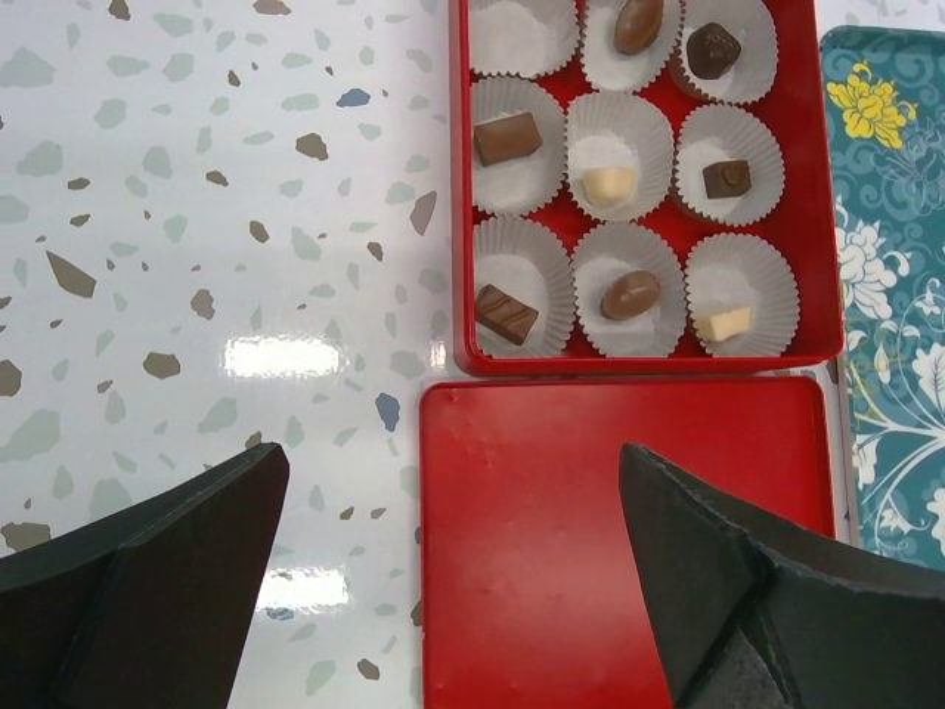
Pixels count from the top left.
How wide is the oval brown chocolate near <631, 294>, for grasping purposes, in inches?
Answer: 0.9
Work out how far the brown bar near <510, 318> is from the oval brown chocolate near <631, 294>. In inches, please.
Answer: 2.8
Roughly how long would you say the oval brown chocolate near <631, 294> is, in inches?
Answer: 1.4
What distance is there between the red lid near <536, 621> and the red box near <799, 228>, in inches?
Answer: 10.6
